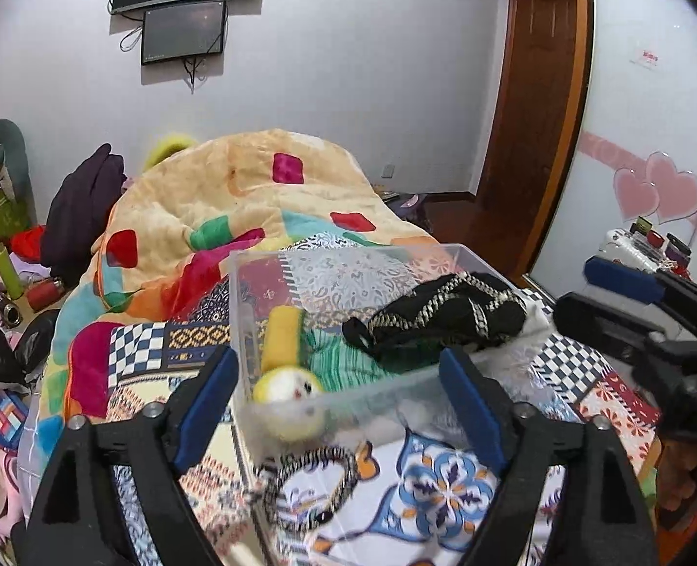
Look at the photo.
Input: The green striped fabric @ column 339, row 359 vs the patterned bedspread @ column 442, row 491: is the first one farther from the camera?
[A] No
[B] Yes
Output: B
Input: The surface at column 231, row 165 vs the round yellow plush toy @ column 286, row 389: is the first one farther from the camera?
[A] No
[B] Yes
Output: B
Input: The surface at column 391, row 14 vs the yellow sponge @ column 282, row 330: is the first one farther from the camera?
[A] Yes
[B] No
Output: A
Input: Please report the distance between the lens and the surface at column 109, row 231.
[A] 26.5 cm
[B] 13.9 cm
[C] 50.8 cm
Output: C
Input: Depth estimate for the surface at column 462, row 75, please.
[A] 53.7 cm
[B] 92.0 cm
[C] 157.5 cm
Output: C
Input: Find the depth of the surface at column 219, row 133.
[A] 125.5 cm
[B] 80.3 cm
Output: A
